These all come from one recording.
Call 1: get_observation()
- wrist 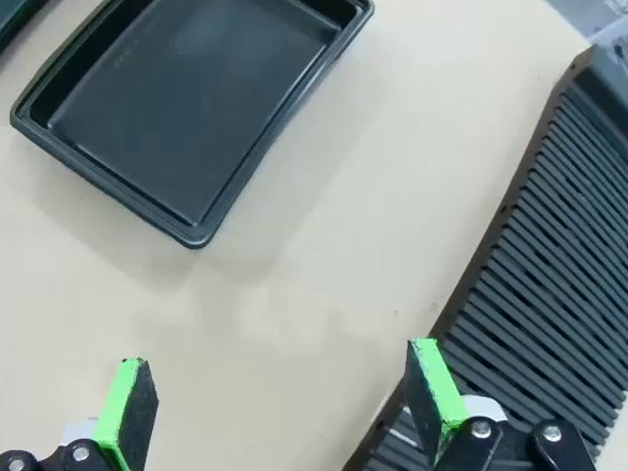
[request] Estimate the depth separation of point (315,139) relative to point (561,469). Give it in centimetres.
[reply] 19.1
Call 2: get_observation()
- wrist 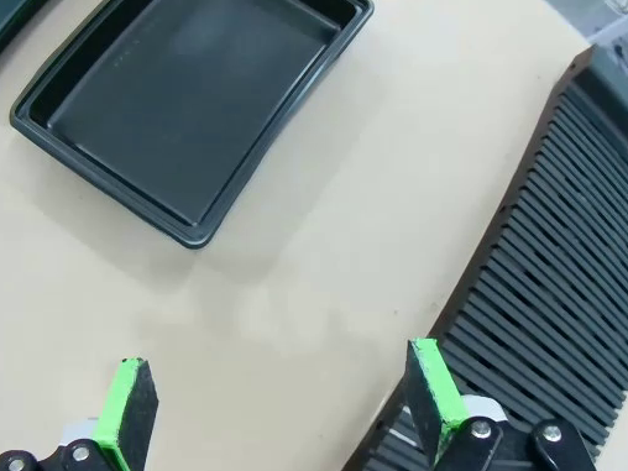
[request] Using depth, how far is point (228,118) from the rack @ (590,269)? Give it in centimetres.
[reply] 26.7
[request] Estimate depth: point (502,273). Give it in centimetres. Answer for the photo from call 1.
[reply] 26.0
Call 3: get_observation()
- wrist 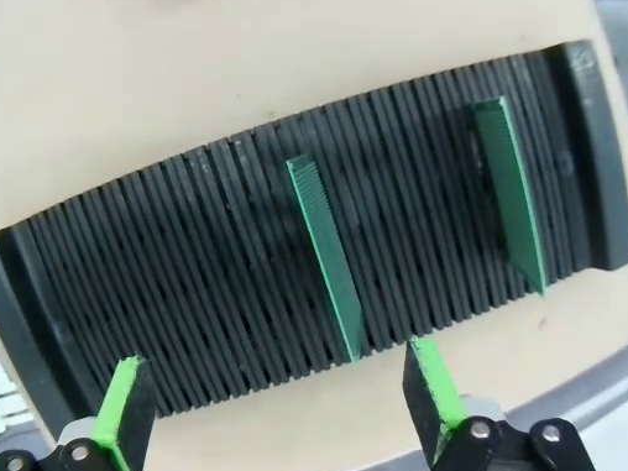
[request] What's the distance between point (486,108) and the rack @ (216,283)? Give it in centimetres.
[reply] 20.9
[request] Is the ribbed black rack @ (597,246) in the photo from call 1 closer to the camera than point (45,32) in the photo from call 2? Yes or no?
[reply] No
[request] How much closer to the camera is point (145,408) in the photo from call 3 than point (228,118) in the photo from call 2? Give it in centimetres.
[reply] 13.7
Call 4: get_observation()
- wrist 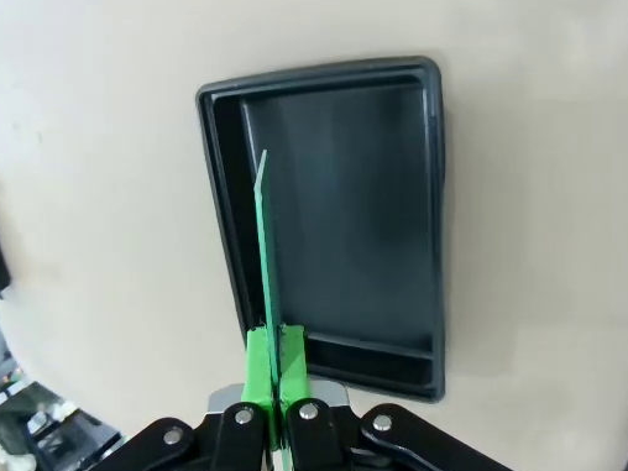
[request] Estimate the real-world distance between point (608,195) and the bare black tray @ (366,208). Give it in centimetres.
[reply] 13.3
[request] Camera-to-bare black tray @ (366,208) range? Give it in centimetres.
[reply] 25.2
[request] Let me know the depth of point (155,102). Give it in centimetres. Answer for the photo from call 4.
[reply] 29.7
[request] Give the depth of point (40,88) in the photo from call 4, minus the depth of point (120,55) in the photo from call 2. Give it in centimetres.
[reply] 11.3
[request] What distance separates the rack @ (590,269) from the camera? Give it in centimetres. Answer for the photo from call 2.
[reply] 27.8
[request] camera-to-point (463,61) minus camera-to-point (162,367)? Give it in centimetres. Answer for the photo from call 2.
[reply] 7.3
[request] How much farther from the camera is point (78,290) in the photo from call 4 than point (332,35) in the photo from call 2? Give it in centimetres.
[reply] 16.8
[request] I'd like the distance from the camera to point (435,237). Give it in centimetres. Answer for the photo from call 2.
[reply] 27.5
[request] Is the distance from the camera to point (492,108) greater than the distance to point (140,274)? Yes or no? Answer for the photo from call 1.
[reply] Yes
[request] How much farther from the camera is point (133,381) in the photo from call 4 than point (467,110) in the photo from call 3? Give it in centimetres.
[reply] 17.0
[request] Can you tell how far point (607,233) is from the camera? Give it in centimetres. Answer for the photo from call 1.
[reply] 28.8
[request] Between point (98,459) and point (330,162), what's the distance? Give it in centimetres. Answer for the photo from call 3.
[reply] 23.7
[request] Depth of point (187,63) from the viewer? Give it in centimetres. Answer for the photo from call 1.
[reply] 25.3
